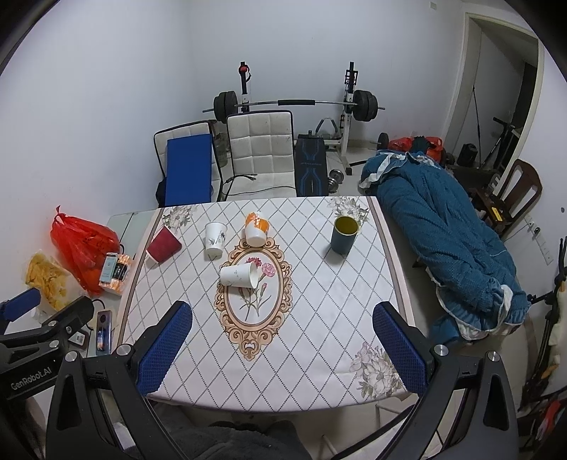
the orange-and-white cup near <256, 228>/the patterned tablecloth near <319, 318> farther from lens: the orange-and-white cup
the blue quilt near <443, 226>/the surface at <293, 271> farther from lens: the blue quilt near <443, 226>
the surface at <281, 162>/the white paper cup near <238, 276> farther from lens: the surface at <281, 162>
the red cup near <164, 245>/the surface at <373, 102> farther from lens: the surface at <373, 102>
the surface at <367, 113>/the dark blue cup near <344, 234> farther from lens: the surface at <367, 113>
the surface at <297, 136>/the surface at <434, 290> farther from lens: the surface at <297, 136>
